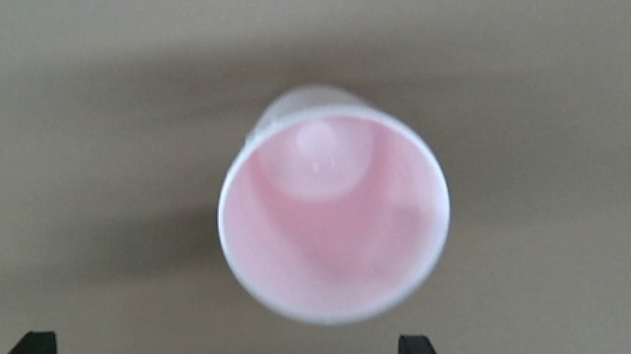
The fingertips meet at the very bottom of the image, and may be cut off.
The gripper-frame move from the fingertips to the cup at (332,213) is forty millimetres to the right, fifteen millimetres up and one hundred three millimetres forward.
